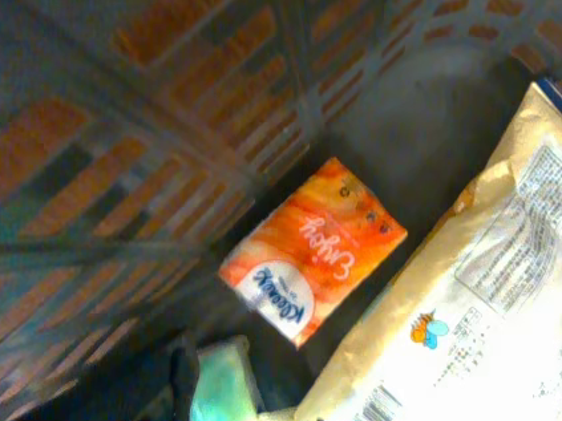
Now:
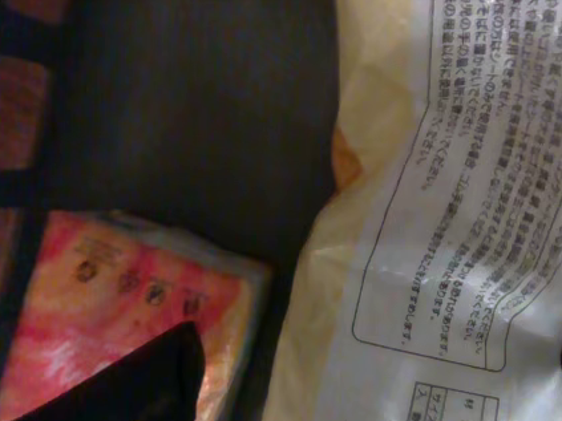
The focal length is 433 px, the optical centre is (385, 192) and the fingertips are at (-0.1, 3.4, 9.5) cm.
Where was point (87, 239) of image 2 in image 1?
[347, 178]
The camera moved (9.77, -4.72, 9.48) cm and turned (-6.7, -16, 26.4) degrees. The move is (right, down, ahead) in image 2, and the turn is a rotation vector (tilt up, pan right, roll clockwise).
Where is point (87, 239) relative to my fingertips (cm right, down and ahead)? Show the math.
Same point in image 1: (347, 178)
Lens distortion: small
Corrected for the turn = (347, 178) rotated by (6.7, 16, -26.4) degrees = (451, 119)
Shift in x = 451 − 87 = 364 px
Pixels from centre = 451 − 385 = 66 px
Depth = (focal length × move right − pixels from centre × move ahead) ÷ shift = (433 × 9.77 − 66 × 9.48) ÷ 364 = (4230.41 − 625.68) ÷ 364 = 3604.73 ÷ 364 = 9.9 cm
Right of the camera = (x − centre x) × depth ÷ focal length = (87 − 385) × 9.9 ÷ 433 = -6.8 cm
Down from the camera = (y − centre y) × depth ÷ focal length = (239 − 192) × 9.9 ÷ 433 = 1.1 cm
From the fingertips = (right, down, depth) − fingertips = (-6.8, 1.1, 9.9) − (-0.1, 3.4, 9.5) = (-6.7, -2.3, 0.4) cm
Between the fingers? no
